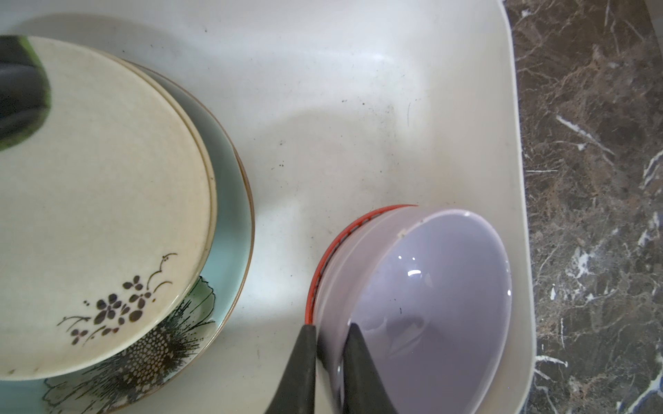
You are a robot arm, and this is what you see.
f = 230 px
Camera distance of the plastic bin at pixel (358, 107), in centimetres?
The camera is 19.1 centimetres from the plastic bin at pixel (358, 107).
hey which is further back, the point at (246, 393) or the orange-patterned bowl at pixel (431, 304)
The point at (246, 393), it's more distant.
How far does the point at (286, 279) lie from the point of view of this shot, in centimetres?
It's about 17.6 centimetres away.
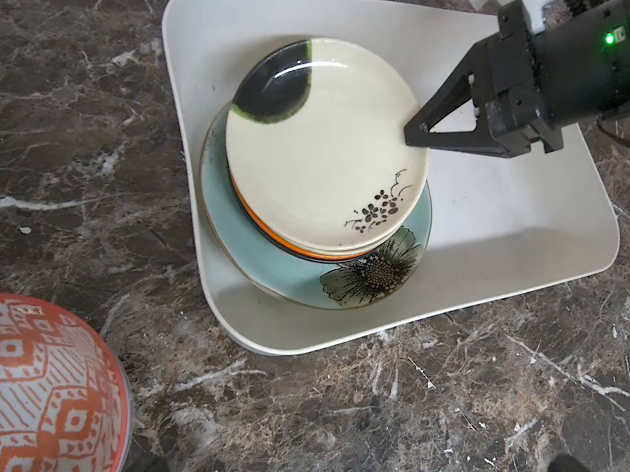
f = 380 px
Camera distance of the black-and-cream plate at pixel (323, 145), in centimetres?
The camera is 31.4 centimetres from the black-and-cream plate at pixel (323, 145).
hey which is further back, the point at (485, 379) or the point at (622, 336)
The point at (622, 336), it's more distant.
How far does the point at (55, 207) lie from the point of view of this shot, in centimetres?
It's about 28.7 centimetres away.
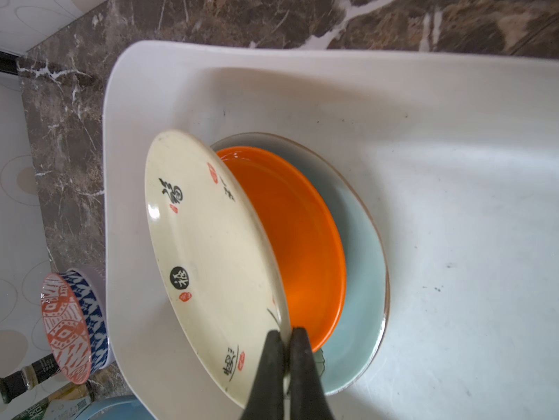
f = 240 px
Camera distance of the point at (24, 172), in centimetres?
The camera is 52.5 centimetres from the point at (24, 172).
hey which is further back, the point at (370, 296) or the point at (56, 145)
The point at (56, 145), it's more distant.
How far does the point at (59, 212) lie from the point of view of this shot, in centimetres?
It's about 45.0 centimetres away.
